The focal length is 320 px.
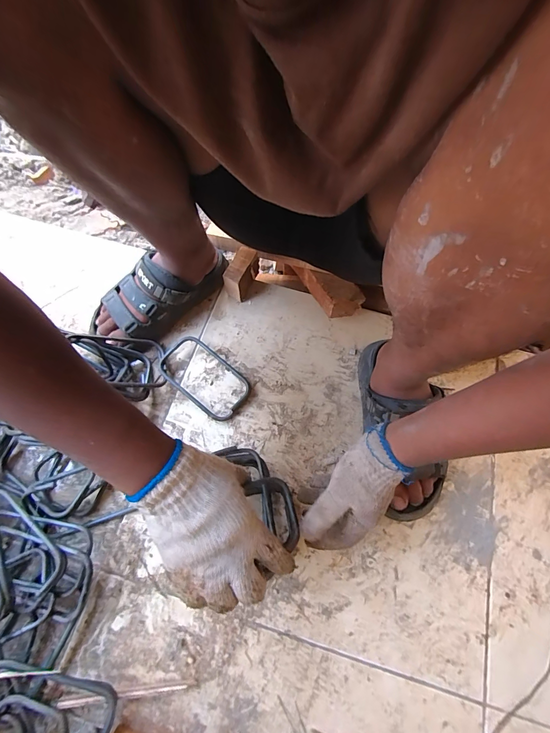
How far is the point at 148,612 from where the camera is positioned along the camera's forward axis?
0.40 metres

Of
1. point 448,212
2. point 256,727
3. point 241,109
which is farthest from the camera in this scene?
point 256,727

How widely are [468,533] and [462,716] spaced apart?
0.20 metres

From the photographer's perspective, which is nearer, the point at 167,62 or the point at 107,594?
the point at 167,62

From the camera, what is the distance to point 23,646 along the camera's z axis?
380 millimetres

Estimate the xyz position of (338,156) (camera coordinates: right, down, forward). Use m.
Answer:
(0.039, -0.131, 0.200)

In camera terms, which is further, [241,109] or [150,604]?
[150,604]

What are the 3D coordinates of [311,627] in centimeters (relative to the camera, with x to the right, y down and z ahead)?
(4.6, 32.8, 40.3)

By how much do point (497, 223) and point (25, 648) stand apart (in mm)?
604

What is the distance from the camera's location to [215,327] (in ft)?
1.83

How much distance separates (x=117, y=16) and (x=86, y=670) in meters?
0.59

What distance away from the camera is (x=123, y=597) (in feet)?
1.34

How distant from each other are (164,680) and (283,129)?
56.1cm

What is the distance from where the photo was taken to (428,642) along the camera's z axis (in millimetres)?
403

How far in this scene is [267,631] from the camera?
15.74 inches

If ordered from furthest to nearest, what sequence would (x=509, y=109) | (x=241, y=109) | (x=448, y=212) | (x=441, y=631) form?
(x=441, y=631)
(x=241, y=109)
(x=448, y=212)
(x=509, y=109)

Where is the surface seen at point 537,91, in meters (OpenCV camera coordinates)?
(0.087, -0.091, 0.106)

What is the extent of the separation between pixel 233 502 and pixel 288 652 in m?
0.25

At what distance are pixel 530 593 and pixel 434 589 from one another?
129 millimetres

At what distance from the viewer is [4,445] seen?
1.490ft

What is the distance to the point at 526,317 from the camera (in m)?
0.18

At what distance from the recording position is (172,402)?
50.7cm

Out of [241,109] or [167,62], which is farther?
[241,109]
